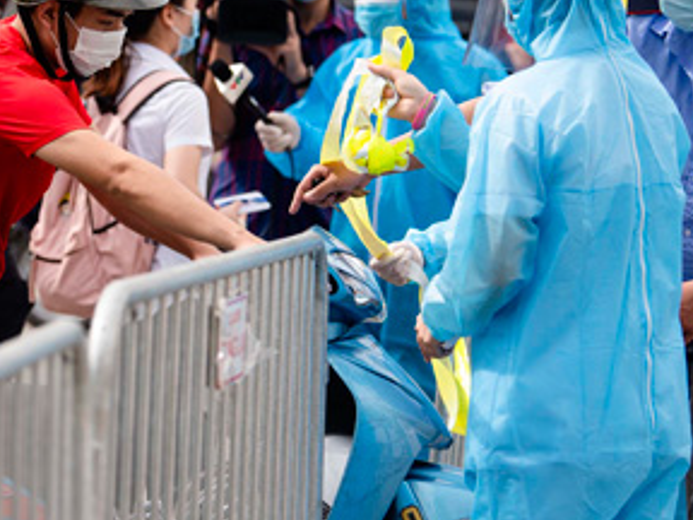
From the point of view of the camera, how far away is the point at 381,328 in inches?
398

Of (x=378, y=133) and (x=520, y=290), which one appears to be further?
(x=378, y=133)

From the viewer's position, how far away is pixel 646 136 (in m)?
7.53

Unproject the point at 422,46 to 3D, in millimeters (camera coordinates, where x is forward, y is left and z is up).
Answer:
(11372, -224, 630)

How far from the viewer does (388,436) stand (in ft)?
27.5

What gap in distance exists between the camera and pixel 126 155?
810cm

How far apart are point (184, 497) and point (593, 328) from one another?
952mm

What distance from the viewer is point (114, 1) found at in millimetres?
8665

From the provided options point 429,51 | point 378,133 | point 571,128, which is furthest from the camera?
point 429,51

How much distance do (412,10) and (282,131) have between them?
0.98m

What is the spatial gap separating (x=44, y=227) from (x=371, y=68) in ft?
7.40

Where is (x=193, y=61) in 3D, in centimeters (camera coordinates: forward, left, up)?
(1298, 52, 67)

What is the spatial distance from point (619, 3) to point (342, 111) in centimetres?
218

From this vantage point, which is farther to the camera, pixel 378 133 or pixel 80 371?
pixel 378 133

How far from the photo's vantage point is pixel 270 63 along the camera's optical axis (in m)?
12.3

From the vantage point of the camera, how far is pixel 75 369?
226 inches

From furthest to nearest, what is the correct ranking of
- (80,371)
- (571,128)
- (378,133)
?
1. (378,133)
2. (571,128)
3. (80,371)

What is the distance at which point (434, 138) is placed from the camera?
870cm

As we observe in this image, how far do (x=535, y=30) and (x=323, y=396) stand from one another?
39.6 inches

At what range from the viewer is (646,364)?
748cm

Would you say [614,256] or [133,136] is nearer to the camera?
[614,256]

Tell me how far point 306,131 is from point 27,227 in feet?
7.32

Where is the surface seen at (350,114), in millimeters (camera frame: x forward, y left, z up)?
(9255, -9, 351)
